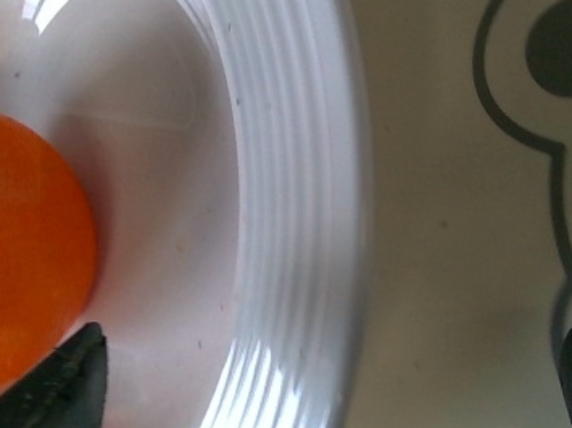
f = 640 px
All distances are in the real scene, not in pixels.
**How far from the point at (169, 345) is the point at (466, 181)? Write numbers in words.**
three inches

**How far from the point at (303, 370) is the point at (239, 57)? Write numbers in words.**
two inches

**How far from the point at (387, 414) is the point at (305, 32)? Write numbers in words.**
three inches

